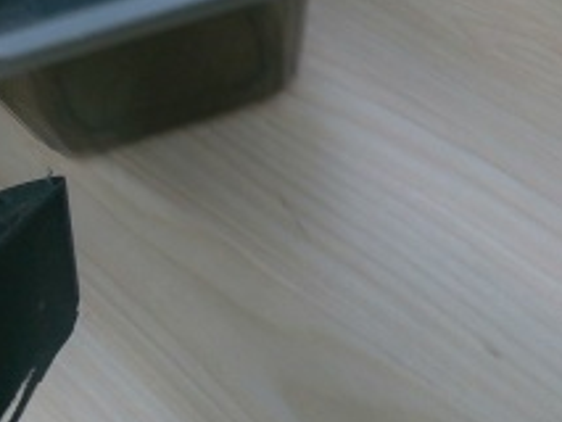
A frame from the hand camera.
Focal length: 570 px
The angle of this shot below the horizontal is 64°.
